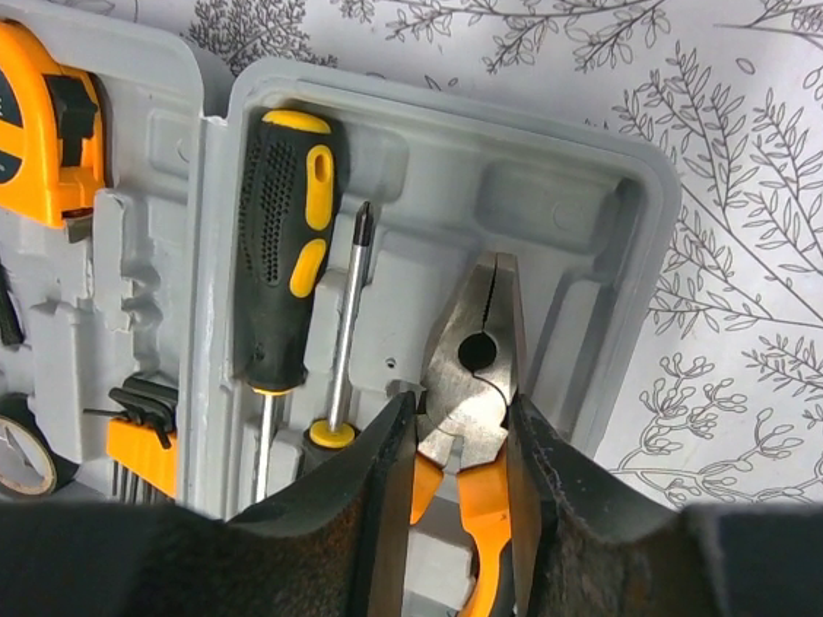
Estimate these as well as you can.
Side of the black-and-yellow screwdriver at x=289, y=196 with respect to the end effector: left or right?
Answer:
left
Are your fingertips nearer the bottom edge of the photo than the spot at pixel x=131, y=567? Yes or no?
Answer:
No
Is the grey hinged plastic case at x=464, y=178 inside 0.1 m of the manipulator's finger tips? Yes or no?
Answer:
Yes
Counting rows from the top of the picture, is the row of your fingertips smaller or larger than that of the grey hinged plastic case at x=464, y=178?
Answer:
Larger
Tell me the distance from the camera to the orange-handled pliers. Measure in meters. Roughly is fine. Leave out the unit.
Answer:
0.15
